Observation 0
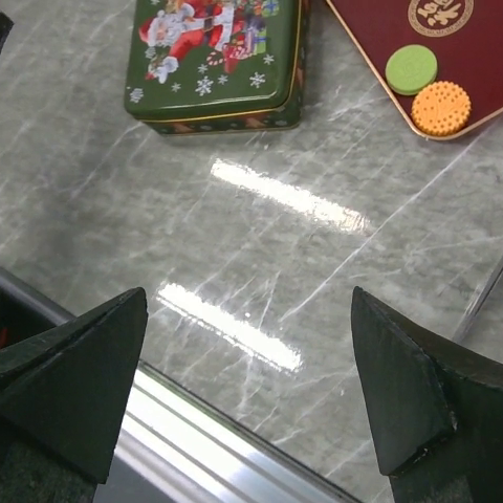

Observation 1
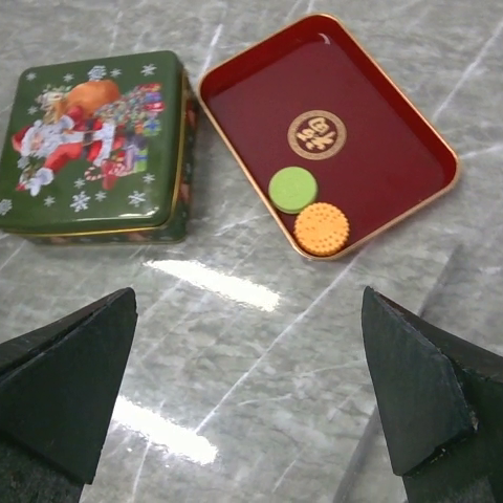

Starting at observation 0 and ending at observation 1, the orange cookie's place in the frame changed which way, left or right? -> Left.
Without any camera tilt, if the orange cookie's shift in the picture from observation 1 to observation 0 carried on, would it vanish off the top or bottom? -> Top.
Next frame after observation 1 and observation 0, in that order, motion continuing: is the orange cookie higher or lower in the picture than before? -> Higher.
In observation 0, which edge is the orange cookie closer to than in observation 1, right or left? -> Right.
